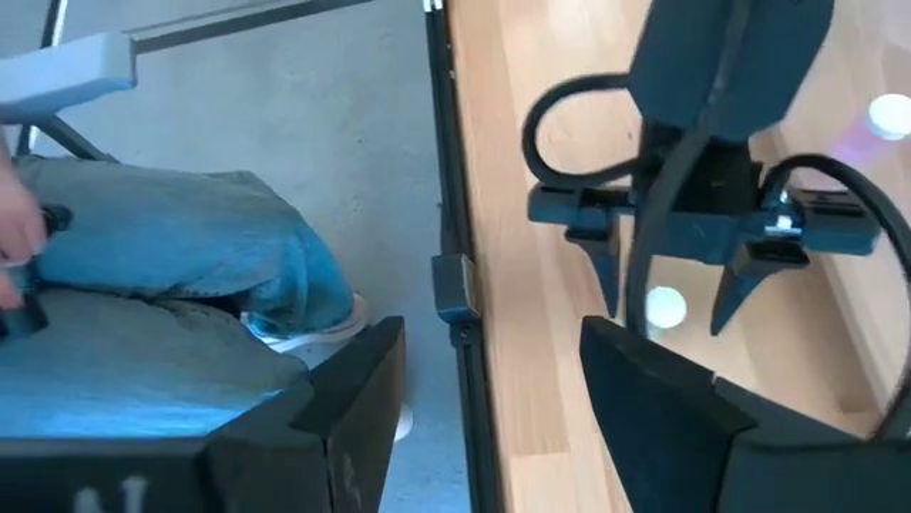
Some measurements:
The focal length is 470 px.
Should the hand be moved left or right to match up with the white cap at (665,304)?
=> right
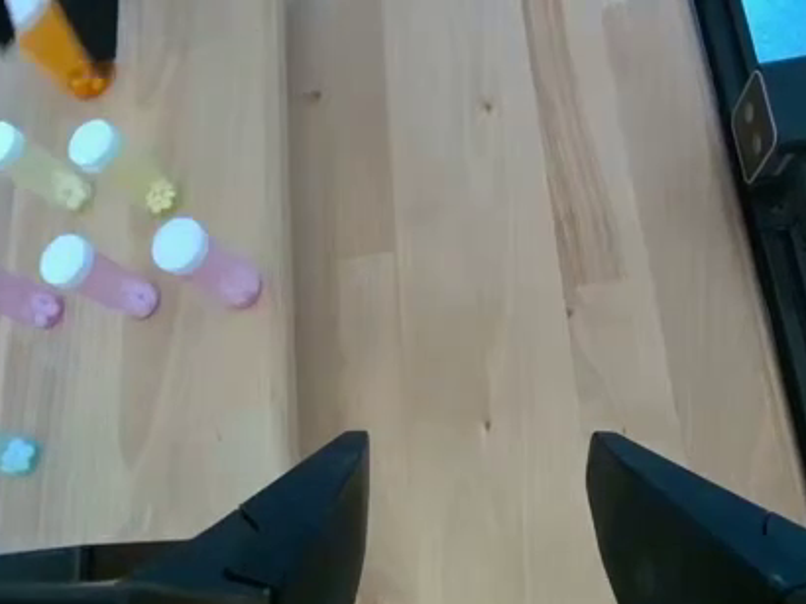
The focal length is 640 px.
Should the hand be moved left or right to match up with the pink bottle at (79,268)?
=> left
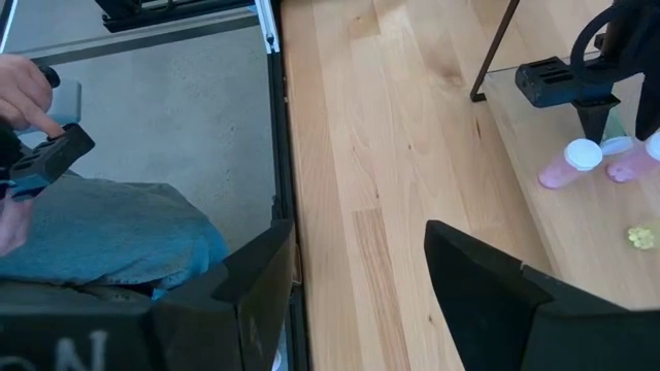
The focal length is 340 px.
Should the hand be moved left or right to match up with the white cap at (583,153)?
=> right
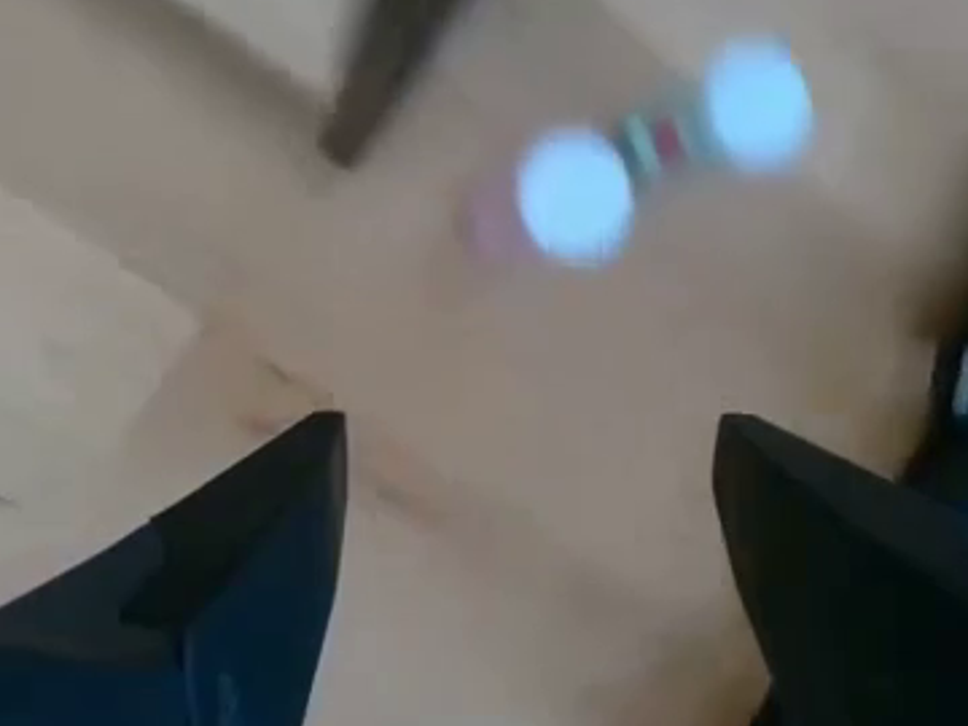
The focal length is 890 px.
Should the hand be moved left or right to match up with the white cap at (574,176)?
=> right
